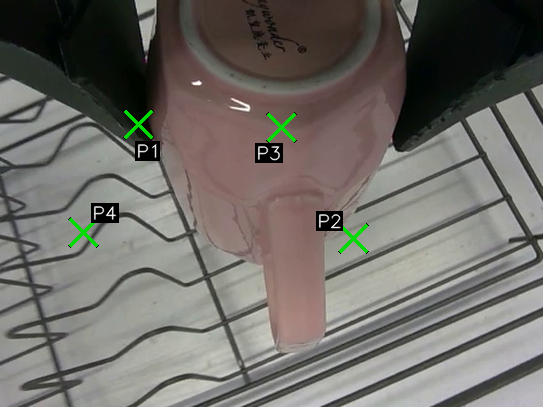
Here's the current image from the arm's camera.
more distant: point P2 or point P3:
Point P2
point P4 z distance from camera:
317 mm
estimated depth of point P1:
126 mm
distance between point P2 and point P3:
210 mm
